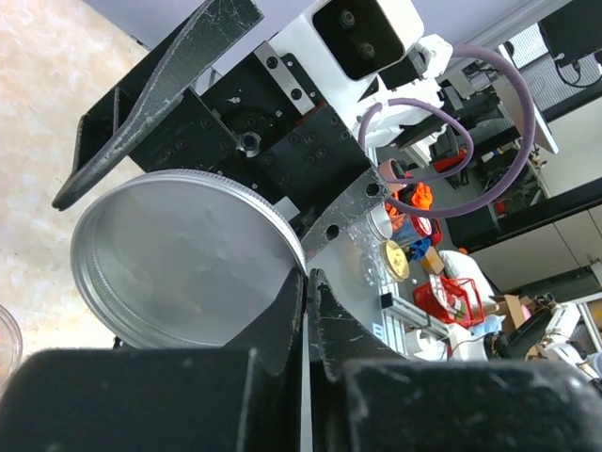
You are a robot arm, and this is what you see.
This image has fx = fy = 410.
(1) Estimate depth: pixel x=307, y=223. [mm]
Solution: Looks like 214 mm.
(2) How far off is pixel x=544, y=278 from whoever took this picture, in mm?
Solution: It's 3991 mm away.
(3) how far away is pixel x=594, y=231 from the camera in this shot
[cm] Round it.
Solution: 359 cm or so.
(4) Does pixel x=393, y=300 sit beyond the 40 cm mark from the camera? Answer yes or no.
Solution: Yes.
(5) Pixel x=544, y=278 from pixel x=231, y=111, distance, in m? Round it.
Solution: approx 4.54 m
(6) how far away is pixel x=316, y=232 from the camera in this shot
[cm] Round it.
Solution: It's 21 cm away.
